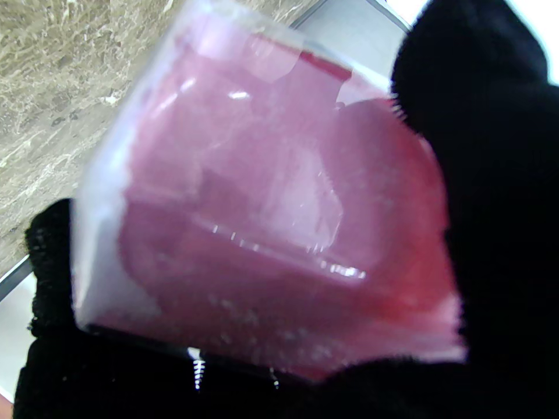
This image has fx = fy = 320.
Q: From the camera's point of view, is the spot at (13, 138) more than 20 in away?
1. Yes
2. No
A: 2. No
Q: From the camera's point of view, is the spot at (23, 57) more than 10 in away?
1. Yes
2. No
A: 2. No
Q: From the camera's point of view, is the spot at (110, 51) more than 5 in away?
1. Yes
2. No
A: 1. Yes
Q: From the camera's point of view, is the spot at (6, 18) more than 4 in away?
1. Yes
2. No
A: 1. Yes
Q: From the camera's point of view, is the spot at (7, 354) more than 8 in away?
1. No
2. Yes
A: 2. Yes
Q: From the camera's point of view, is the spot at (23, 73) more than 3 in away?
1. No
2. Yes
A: 2. Yes
